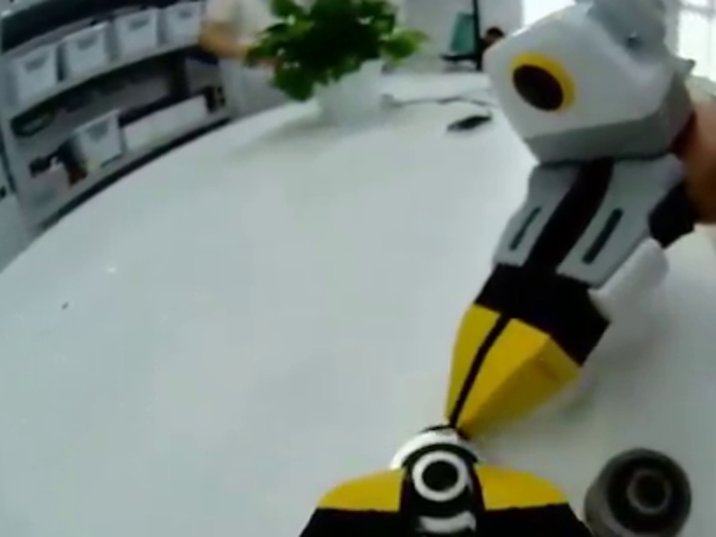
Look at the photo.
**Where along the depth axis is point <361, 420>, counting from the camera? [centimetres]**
16.0 cm

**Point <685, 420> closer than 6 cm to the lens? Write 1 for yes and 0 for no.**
0

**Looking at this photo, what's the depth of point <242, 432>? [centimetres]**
16.5 cm

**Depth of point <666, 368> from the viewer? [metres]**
0.140 m

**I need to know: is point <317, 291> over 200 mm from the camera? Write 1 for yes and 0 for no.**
1

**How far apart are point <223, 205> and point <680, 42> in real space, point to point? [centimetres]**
543.1 cm

